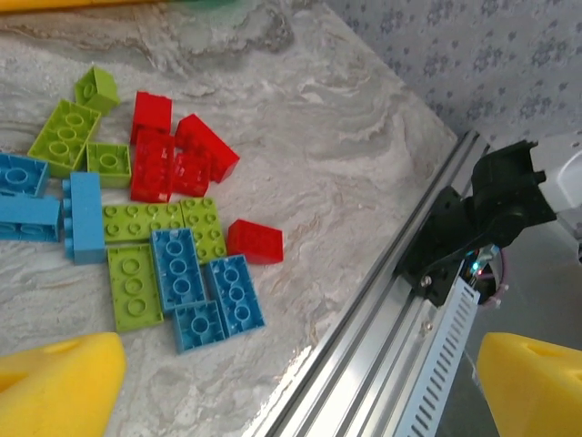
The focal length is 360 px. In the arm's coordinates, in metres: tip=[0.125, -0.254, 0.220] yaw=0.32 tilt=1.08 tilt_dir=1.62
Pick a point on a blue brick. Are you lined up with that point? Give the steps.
Blue brick: at (178, 275)
Spot straight below the gripper: (168, 410)
Gap right in the picture ≈ -0.013 m, ignoring height (the point only appears right of the landing spot because of the viewpoint)
Gap up in the picture ≈ 0.090 m
Picture right, in the arm's axes = (cos(yaw), sin(yaw)) = (cos(0.32), sin(0.32)) = (0.949, 0.315)
Picture up, in the arm's axes = (-sin(yaw), cos(yaw)) = (-0.315, 0.949)
Move = gap right × picture right + gap up × picture up = -0.013 × (0.949, 0.315) + 0.090 × (-0.315, 0.949) = (-0.041, 0.081) m
New position = tip + move = (0.125, -0.254) + (-0.041, 0.081) = (0.084, -0.173) m
Distance to move = √((-0.041)² + 0.081²) = 0.091 m
Lined up (within 0.02 m)? 0.091 ≥ 0.02, so no
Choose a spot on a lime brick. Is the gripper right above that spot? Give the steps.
Lime brick: at (59, 145)
Spot straight below the gripper: (168, 410)
Gap right in the picture ≈ -0.123 m
Gap up in the picture ≈ 0.179 m
Picture right, in the arm's axes = (cos(yaw), sin(yaw)) = (cos(0.32), sin(0.32)) = (0.949, 0.315)
Picture up, in the arm's axes = (-sin(yaw), cos(yaw)) = (-0.315, 0.949)
Move = gap right × picture right + gap up × picture up = -0.123 × (0.949, 0.315) + 0.179 × (-0.315, 0.949) = (-0.173, 0.131) m
New position = tip + move = (0.125, -0.254) + (-0.173, 0.131) = (-0.048, -0.123) m
Distance to move = √((-0.173)² + 0.131²) = 0.217 m
Lined up (within 0.02 m)? 0.217 ≥ 0.02, so no
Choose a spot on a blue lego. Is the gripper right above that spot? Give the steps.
Blue lego: at (82, 190)
Spot straight below the gripper: (168, 410)
Gap right in the picture ≈ -0.094 m
Gap up in the picture ≈ 0.138 m
Picture right, in the arm's axes = (cos(yaw), sin(yaw)) = (cos(0.32), sin(0.32)) = (0.949, 0.315)
Picture up, in the arm's axes = (-sin(yaw), cos(yaw)) = (-0.315, 0.949)
Move = gap right × picture right + gap up × picture up = -0.094 × (0.949, 0.315) + 0.138 × (-0.315, 0.949) = (-0.133, 0.101) m
New position = tip + move = (0.125, -0.254) + (-0.133, 0.101) = (-0.008, -0.153) m
Distance to move = √((-0.133)² + 0.101²) = 0.167 m
Lined up (within 0.02 m)? 0.167 ≥ 0.02, so no
